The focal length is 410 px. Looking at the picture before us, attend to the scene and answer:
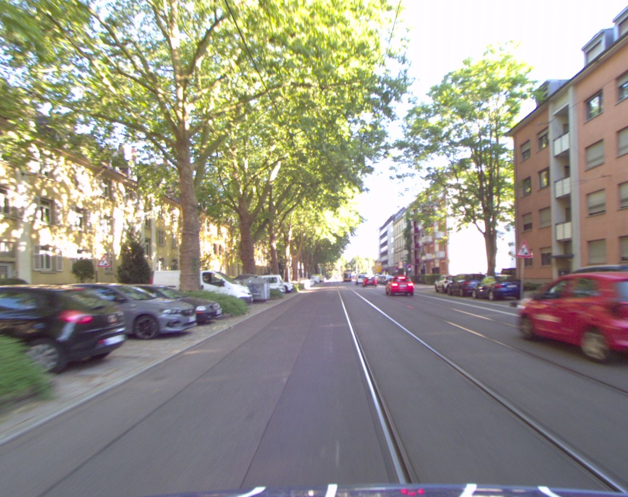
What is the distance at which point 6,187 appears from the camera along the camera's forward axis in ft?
76.1

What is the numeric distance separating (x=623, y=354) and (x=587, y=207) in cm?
2310

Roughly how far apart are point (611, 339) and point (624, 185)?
20456 millimetres

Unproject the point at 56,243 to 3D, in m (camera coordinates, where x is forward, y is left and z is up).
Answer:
(27.13, 16.31, 0.17)

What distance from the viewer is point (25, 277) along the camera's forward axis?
24.1 m

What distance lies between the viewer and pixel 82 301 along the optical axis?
7556mm

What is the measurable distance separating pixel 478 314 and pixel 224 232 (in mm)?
53855

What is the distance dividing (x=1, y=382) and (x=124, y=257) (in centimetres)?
2920

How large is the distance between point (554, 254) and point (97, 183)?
110 ft

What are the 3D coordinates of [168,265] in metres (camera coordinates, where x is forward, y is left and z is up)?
(44.49, 15.32, -1.99)

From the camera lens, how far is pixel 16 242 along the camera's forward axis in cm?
2357

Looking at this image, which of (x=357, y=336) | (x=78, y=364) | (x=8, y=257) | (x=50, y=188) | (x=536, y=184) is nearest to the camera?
(x=78, y=364)

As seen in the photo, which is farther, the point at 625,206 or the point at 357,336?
the point at 625,206

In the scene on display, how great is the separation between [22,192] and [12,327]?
852 inches

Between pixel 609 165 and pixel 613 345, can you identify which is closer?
pixel 613 345

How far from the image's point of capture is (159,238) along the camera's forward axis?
4280 centimetres

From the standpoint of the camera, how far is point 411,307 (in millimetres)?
19779

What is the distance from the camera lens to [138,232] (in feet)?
105

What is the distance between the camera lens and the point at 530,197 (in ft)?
105

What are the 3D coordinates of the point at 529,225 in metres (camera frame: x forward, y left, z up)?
(32.37, -17.46, 1.78)

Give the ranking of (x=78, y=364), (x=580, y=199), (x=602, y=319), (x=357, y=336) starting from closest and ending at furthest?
(x=602, y=319) → (x=78, y=364) → (x=357, y=336) → (x=580, y=199)

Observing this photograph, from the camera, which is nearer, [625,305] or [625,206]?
[625,305]

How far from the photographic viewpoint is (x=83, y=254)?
3019 centimetres
